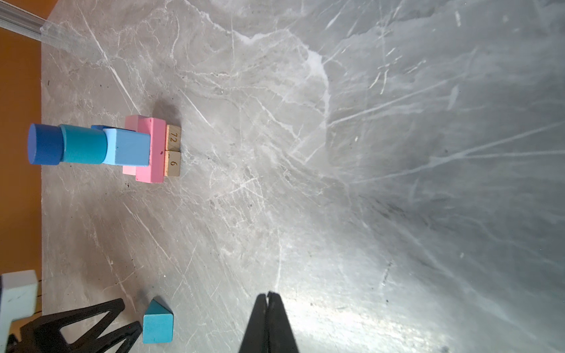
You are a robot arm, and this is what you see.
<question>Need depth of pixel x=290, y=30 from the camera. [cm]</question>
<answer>17 centimeters.</answer>
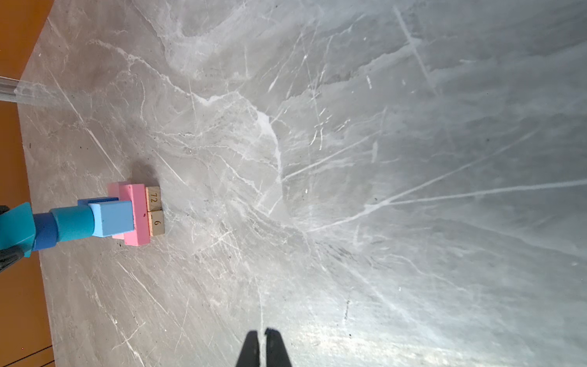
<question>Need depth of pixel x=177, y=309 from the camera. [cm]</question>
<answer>27 centimeters.</answer>
